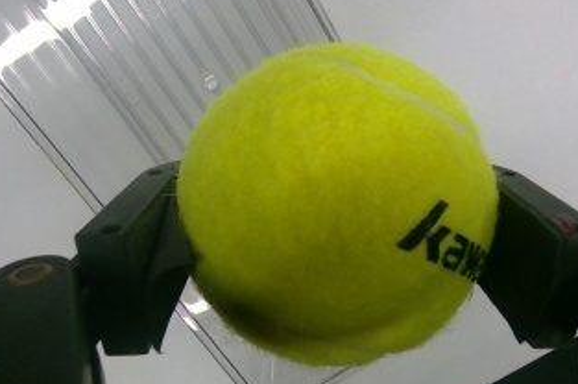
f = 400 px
Before I pick it up, is the tennis ball wider than 2.3 cm? Yes.
what depth is the tennis ball at 5.4 cm.
